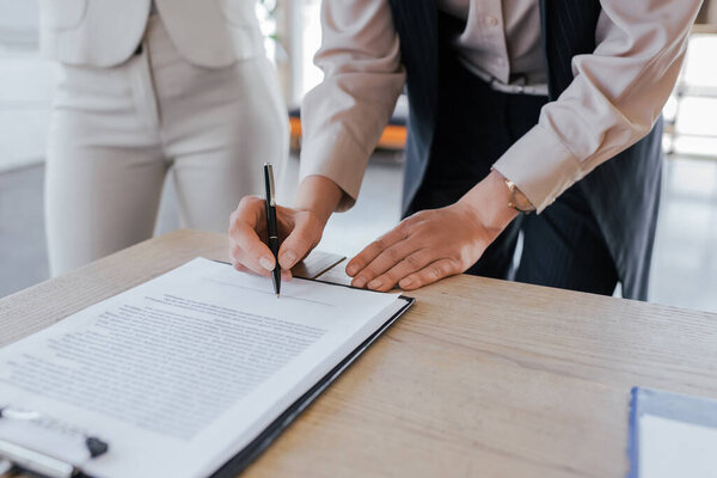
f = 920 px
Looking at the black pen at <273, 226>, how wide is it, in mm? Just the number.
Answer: 9
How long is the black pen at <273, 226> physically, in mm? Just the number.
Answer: 132
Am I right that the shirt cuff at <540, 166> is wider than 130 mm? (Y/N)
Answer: N
